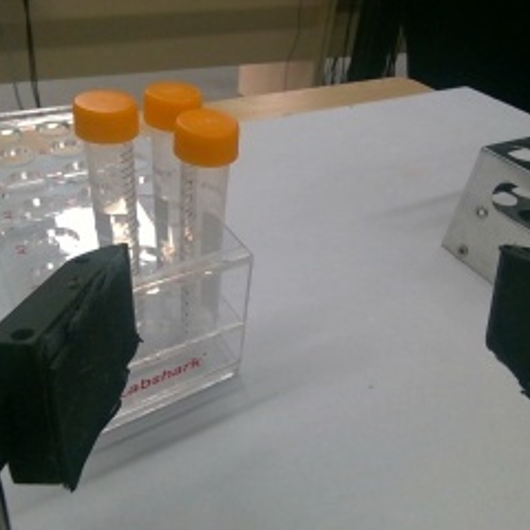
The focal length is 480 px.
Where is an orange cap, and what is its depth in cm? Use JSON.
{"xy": [104, 107], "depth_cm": 15.4}
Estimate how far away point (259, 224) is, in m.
0.321
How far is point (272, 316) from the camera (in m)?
0.255
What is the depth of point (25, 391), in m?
0.065
